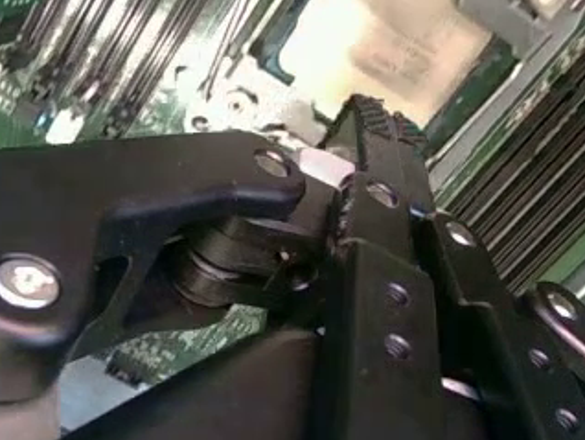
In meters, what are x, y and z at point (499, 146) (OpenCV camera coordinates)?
(0.057, -0.020, 0.199)

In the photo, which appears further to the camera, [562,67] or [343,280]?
[562,67]

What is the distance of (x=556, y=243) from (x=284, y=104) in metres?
0.092

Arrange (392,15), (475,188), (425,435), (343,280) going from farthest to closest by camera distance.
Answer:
(475,188) > (392,15) > (343,280) > (425,435)

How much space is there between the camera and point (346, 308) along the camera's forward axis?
0.280ft

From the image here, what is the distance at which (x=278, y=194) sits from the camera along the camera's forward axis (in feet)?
0.357

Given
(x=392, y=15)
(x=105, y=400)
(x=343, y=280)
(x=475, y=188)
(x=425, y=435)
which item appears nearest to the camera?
(x=425, y=435)

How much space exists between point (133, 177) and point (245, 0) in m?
0.103

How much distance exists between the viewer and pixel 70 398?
0.912 feet

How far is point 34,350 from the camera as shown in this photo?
0.067 meters

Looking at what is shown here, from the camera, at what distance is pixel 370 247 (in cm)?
10.0

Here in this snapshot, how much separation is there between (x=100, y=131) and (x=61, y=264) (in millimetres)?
128

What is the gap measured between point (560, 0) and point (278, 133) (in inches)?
3.14

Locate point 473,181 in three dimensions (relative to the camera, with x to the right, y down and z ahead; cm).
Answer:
(5.2, -1.1, 20.5)

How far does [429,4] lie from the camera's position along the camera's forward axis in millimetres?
175

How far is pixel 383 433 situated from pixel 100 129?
0.482ft

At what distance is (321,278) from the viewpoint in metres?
0.109

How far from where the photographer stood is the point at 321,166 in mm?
132

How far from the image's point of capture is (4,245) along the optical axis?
0.073 metres

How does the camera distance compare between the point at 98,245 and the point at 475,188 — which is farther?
the point at 475,188

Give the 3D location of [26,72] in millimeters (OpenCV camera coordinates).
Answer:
(-69, -38, 191)

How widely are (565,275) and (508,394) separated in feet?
0.475

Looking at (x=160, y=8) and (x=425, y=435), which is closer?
(x=425, y=435)
